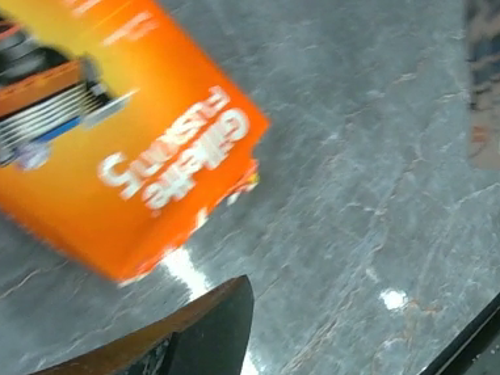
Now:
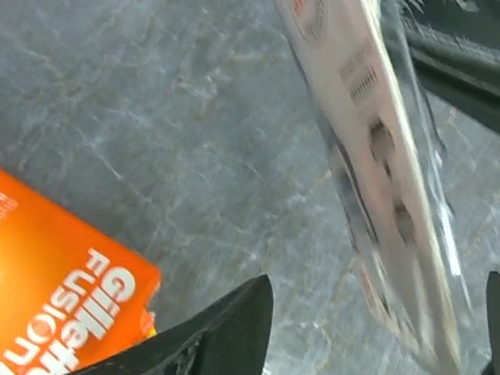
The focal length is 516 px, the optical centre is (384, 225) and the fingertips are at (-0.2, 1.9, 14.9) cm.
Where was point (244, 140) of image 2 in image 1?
[338, 27]
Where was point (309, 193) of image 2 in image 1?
[385, 91]
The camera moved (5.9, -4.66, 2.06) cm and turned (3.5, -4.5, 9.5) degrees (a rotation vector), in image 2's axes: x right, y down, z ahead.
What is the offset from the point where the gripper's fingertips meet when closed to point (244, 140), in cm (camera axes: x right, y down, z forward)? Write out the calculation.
Match in image 1: (338, 27)
Lens distortion: small
Corrected for the turn = (338, 27) rotated by (-3.5, 4.5, -9.5) degrees = (350, 70)
Parallax in x = 350 - 244 = 106 px
Pixels from centre = 350 - 384 = -34 px
Depth = (focal length · move right - pixels from centre · move ahead) / parallax = (516 · 5.9 - (-34) · 2.06) / 106 = (3044.4 - (-70.04)) / 106 = 3114.44 / 106 = 29.4 cm
Right of the camera = (x - centre x) · depth / focal length = (244 - 384) · 29.4 / 516 = -8.0 cm
Down from the camera = (y - centre y) · depth / focal length = (140 - 225) · 29.4 / 516 = -4.8 cm
From the fingertips = (right, down, depth) - fingertips = (-8.0, -4.8, 29.4) - (-0.2, 1.9, 14.9) = (-7.8, -6.7, 14.5) cm
Would closing now pinch that exact spot? no
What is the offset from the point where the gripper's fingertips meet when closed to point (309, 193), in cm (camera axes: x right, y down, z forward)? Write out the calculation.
Match in image 1: (385, 91)
Lens distortion: small
Corrected for the turn = (385, 91) rotated by (-3.5, 4.5, -9.5) degrees = (406, 122)
Parallax in x = 406 - 309 = 97 px
Pixels from centre = 406 - 384 = 22 px
Depth = (focal length · move right - pixels from centre · move ahead) / parallax = (516 · 5.9 - 22 · 2.06) / 97 = (3044.4 - 45.32) / 97 = 2999.08 / 97 = 30.9 cm
Right of the camera = (x - centre x) · depth / focal length = (309 - 384) · 30.9 / 516 = -4.5 cm
Down from the camera = (y - centre y) · depth / focal length = (193 - 225) · 30.9 / 516 = -1.9 cm
From the fingertips = (right, down, depth) - fingertips = (-4.5, -1.9, 30.9) - (-0.2, 1.9, 14.9) = (-4.3, -3.8, 16.0) cm
Would closing now pinch that exact spot? no
